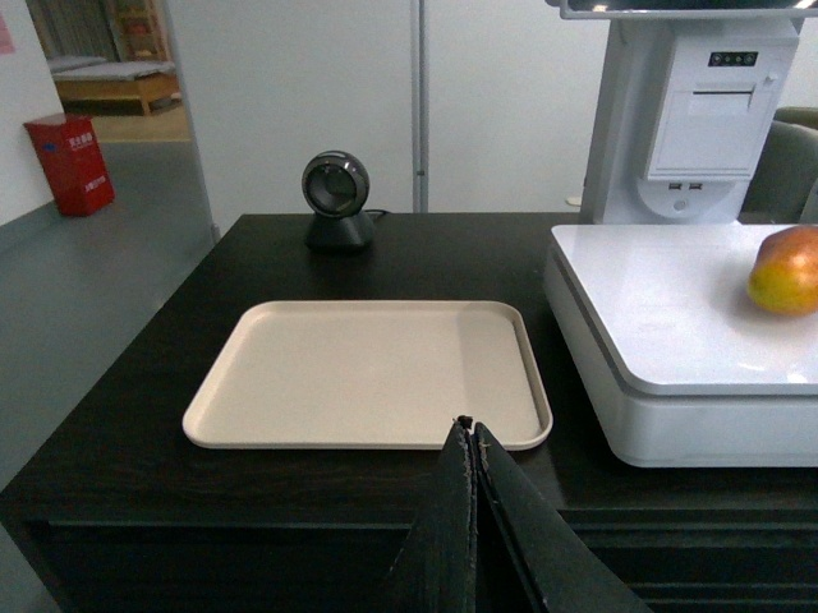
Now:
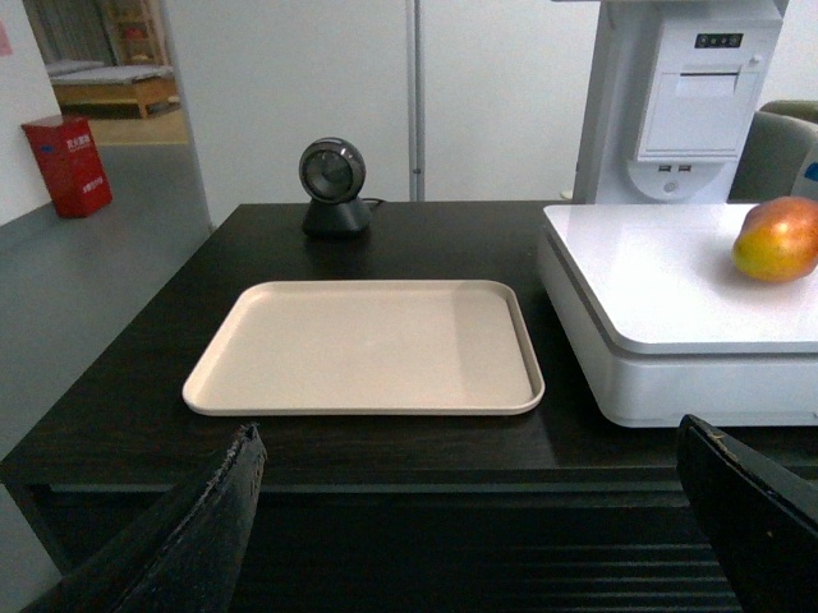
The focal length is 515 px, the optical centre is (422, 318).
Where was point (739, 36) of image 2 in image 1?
[754, 54]
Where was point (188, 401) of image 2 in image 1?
[188, 433]
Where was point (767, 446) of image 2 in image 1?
[785, 485]
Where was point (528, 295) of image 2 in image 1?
[535, 316]
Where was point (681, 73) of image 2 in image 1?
[694, 91]
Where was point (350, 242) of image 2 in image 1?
[354, 256]
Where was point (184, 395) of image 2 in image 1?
[184, 426]
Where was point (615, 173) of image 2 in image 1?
[624, 190]
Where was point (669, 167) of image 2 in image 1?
[679, 186]
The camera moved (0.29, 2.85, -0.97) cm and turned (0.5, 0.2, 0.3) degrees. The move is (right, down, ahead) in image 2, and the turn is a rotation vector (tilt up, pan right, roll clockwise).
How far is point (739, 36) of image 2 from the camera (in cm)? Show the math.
Match in image 1: (754, 54)
Lens distortion: small
Corrected for the turn = (754, 54) rotated by (-0.5, -0.2, -0.3) degrees = (749, 59)
Shift in y = 59 - 36 = 23 px
Pixels from centre = 59 - 318 = -259 px
Depth = (focal length * move down - pixels from centre * move ahead) / shift = (515 * 2.85 - (-259) * (-0.97)) / 23 = (1467.75 - 251.23) / 23 = 1216.52 / 23 = 52.9 cm
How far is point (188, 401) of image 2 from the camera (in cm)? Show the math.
Match in image 1: (188, 433)
Lens distortion: small
Corrected for the turn = (188, 433) rotated by (-0.5, -0.2, -0.3) degrees = (186, 439)
Shift in y = 439 - 401 = 38 px
Pixels from centre = 439 - 318 = 121 px
Depth = (focal length * move down - pixels from centre * move ahead) / shift = (515 * 2.85 - 121 * (-0.97)) / 38 = (1467.75 - (-117.37)) / 38 = 1585.12 / 38 = 41.7 cm
